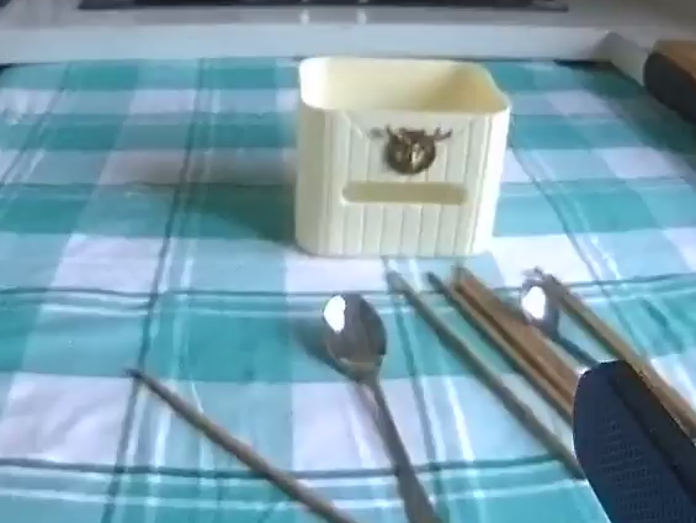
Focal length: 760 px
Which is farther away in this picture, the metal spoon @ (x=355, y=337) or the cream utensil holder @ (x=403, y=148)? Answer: cream utensil holder
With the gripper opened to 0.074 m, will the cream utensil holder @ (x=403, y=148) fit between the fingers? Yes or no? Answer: No.
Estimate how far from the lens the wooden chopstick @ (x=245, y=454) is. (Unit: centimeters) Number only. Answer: 41.0
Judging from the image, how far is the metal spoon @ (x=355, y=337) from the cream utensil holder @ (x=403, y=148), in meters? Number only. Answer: 0.151
